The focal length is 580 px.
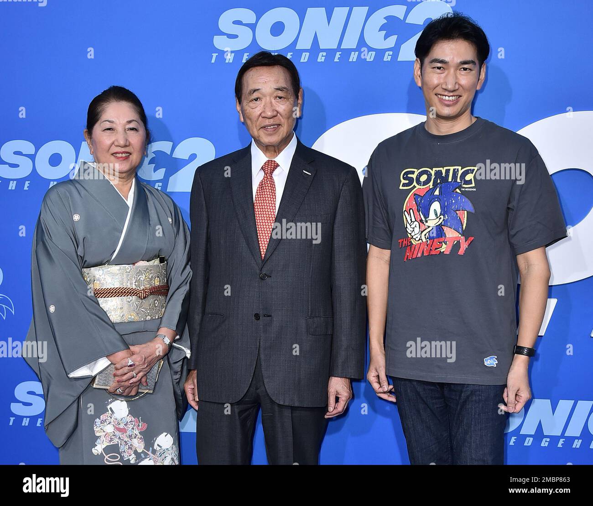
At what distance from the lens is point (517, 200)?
2.40m

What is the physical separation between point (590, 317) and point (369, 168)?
1394 millimetres

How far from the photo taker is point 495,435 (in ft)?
7.82

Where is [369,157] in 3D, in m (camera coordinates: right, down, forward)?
(0.39, -0.51, 3.06)

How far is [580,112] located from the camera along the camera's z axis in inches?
116

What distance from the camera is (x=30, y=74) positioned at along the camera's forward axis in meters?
3.26

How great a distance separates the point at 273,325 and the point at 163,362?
0.64 metres

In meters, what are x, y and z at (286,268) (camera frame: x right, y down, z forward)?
(-0.04, 0.07, 2.57)

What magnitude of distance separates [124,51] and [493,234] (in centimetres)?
219

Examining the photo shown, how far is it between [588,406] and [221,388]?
191 cm

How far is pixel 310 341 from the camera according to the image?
2555mm

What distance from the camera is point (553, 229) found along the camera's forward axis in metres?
2.38

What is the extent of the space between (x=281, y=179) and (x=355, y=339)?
81 cm

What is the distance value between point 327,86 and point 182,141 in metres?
0.85

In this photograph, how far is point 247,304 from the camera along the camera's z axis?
8.42 feet

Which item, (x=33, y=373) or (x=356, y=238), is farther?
(x=33, y=373)

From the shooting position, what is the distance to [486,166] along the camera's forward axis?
2.45 m

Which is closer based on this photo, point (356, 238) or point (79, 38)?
point (356, 238)

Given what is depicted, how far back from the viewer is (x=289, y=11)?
3.10 meters

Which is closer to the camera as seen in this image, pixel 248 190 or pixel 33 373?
pixel 248 190

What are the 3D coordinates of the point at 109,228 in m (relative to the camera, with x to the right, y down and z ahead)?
(-0.87, -0.11, 2.69)
